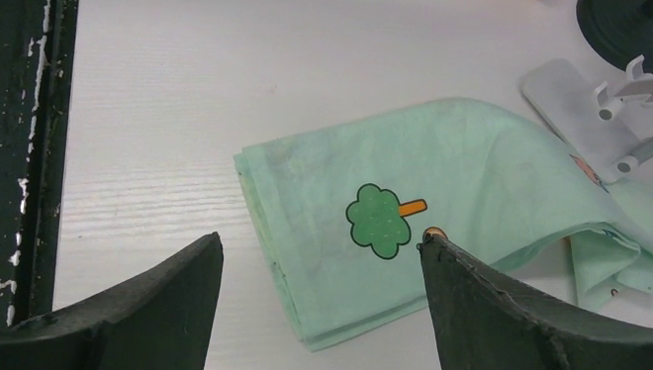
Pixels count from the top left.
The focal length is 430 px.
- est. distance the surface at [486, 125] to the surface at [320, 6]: 17 centimeters
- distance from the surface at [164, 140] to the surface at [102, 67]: 8 centimeters
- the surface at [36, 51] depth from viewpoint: 31 centimeters
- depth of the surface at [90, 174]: 29 centimeters
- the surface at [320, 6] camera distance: 36 centimeters
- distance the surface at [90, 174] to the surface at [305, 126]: 15 centimeters
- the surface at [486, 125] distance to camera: 32 centimeters
